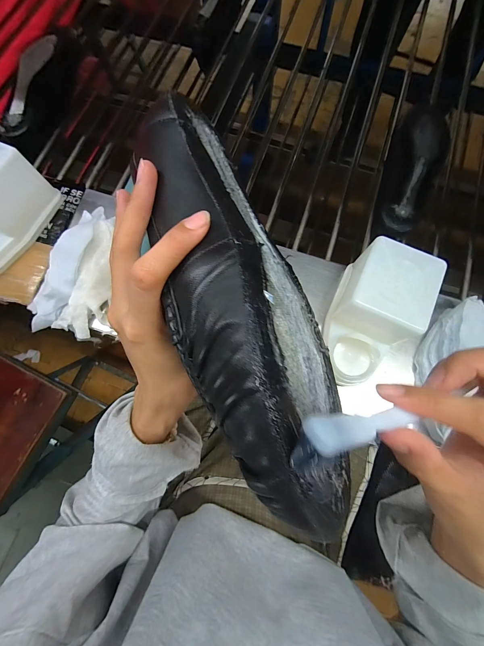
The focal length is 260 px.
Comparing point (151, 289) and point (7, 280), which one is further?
point (7, 280)

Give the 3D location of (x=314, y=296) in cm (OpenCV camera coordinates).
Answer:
(11.9, -4.4, 43.0)

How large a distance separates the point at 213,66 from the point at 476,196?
82.2 centimetres

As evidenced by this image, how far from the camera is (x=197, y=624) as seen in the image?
18.5cm

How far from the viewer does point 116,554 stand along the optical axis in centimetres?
21.7

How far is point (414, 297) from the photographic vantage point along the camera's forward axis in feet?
1.07

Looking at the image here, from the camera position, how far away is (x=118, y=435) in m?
0.21

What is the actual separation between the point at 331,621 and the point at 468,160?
1.15 metres

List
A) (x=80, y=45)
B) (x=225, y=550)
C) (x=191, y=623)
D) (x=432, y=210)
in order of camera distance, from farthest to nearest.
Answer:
1. (x=432, y=210)
2. (x=80, y=45)
3. (x=225, y=550)
4. (x=191, y=623)

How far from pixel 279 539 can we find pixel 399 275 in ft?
1.12

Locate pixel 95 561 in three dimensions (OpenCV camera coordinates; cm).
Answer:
(-11.2, 18.1, 20.0)

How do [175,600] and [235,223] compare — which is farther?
[175,600]

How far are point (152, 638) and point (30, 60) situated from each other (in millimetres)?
871

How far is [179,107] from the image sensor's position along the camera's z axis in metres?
0.17

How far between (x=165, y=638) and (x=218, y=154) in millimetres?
325

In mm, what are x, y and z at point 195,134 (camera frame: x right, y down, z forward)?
(-30, -122, 169)

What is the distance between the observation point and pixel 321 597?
0.23 metres

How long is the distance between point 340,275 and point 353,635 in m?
0.41

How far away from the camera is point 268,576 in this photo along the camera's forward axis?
0.816ft

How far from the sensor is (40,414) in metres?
0.60

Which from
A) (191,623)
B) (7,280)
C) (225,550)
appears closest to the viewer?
(191,623)

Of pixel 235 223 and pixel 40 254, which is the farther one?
pixel 40 254

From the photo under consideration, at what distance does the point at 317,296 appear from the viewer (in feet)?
1.41
